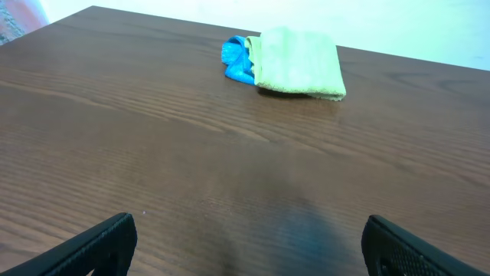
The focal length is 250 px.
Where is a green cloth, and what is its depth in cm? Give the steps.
Location: (293, 57)
Endpoints: (249, 54), (339, 68)
Apparent span = √((339 − 249)² + (68 − 54)²) = 91 px
Actual span ≈ 14.4 cm
Distance from the camera = focal length × actual span / apparent span = 250 × 14.4 / 91 = 39.6 cm
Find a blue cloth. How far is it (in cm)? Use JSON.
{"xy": [235, 60], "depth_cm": 42.5}
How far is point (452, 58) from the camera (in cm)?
53.5
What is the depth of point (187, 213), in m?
0.25
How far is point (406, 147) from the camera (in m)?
0.34
